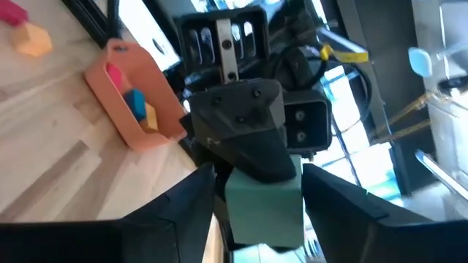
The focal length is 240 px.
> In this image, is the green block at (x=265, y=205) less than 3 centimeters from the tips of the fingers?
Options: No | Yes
Yes
